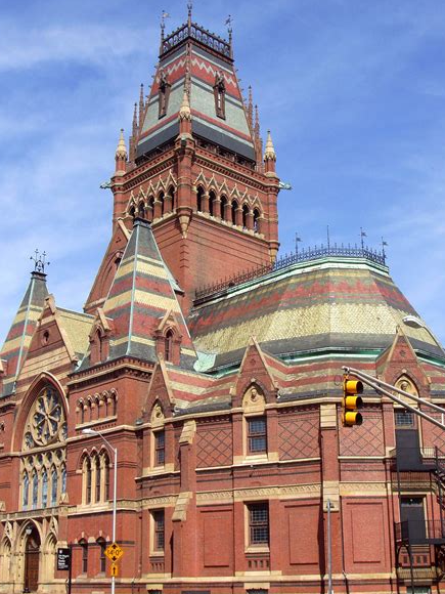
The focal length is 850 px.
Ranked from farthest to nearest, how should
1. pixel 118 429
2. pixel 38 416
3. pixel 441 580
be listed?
pixel 38 416, pixel 118 429, pixel 441 580

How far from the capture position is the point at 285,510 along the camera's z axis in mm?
46452

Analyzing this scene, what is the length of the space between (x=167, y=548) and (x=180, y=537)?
2.17 m

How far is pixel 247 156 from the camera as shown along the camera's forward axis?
78.7 metres

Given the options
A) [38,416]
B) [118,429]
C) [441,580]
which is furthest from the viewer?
[38,416]

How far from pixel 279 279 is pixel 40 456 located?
21748 mm

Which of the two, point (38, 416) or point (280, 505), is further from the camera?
point (38, 416)

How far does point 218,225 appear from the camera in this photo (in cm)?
7231

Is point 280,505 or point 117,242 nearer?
point 280,505

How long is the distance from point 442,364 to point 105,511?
23225mm

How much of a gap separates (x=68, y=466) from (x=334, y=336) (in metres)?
20.1

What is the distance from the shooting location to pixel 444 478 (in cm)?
4559

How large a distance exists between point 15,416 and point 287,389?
83.4 feet

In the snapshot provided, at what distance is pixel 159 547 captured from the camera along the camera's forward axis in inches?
2010

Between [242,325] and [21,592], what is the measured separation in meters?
24.4

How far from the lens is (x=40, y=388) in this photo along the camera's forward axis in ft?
209

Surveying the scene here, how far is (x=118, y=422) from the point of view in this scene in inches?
2122

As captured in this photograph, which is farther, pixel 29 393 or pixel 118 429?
pixel 29 393

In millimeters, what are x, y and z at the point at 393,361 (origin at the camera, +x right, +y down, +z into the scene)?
(9600, 3592, 47713)

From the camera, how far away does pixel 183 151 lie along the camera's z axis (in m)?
71.5

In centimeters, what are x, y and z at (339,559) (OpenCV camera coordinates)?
(601, 1352, 4368)

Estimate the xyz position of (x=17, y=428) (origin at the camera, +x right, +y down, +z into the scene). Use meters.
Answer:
(-15.58, 10.01, 64.73)

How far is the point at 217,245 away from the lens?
7173cm
